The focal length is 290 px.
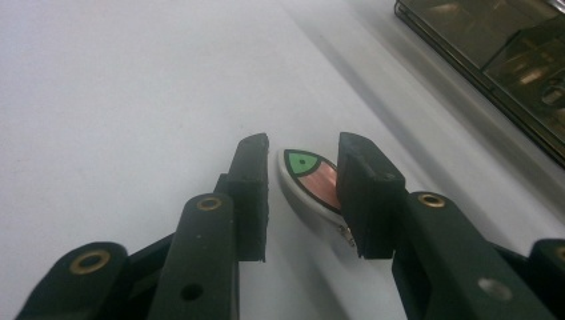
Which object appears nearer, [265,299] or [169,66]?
[265,299]

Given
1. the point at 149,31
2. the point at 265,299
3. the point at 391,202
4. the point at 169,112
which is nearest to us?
the point at 391,202

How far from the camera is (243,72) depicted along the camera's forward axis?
0.460 feet

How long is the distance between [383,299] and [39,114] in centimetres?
14.5

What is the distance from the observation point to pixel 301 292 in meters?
0.096

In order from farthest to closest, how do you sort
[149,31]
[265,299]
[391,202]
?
[149,31] > [265,299] > [391,202]

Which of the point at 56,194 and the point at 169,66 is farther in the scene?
the point at 169,66

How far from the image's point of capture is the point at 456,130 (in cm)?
14.8

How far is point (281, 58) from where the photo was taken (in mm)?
151

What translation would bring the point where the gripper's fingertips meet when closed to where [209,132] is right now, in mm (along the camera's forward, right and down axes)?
(8, -39, -18)

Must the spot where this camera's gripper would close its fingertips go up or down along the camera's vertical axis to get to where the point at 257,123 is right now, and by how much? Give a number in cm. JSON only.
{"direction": "up", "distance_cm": 2.2}

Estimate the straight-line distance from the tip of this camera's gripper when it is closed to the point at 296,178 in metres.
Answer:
0.004

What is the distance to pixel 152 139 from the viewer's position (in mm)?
115

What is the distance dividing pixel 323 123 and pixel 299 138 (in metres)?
0.015

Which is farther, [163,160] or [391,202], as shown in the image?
[163,160]

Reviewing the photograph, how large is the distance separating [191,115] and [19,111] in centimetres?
6.3

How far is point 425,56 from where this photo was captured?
174 mm

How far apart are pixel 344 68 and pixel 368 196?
0.333ft

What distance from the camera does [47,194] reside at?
0.097m

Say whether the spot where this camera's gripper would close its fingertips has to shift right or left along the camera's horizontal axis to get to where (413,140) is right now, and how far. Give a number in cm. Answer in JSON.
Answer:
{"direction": "right", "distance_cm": 5.4}

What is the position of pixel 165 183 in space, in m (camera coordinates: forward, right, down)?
(0.107, -0.043, 0.009)

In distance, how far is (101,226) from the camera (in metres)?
0.095

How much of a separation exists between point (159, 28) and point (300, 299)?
14.1 centimetres

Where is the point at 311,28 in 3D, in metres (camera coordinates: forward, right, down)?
(0.168, 0.017, -0.076)

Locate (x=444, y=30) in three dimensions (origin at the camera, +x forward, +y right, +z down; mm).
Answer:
(171, 97, -77)

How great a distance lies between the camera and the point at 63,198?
0.320 feet

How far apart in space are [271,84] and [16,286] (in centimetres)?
11.6
